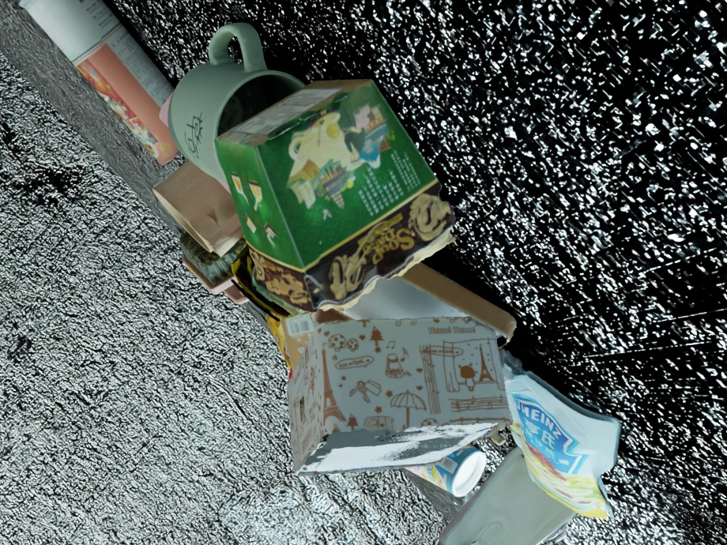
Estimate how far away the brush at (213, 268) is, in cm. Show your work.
Edge pixels: (241, 238), (240, 304)
Real size across the line of sight: about 7.7 cm
Size in the image = sqrt((241 - 240)^2 + (304 - 238)^2) = 66 px
Focal length: about 730 px
Distance = focal length * real size / size in the image = 730 * 7.7 / 66 = 85.2 cm
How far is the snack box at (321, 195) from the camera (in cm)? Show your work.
Edge pixels: (292, 93), (396, 276)
Real size across the line of sight: about 12.7 cm
Size in the image = sqrt((396 - 292)^2 + (276 - 93)^2) = 210 px
Distance = focal length * real size / size in the image = 730 * 12.7 / 210 = 44.1 cm
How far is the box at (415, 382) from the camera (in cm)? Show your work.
Edge pixels: (288, 379), (504, 379)
Real size across the line of sight: about 16.6 cm
Size in the image = 504 - 288 = 216 px
Distance = focal length * real size / size in the image = 730 * 16.6 / 216 = 56.1 cm
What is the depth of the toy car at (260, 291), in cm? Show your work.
Edge pixels: (245, 244), (305, 312)
Real size across the line of sight: about 7.9 cm
Size in the image = sqrt((305 - 245)^2 + (312 - 244)^2) = 91 px
Distance = focal length * real size / size in the image = 730 * 7.9 / 91 = 63.4 cm
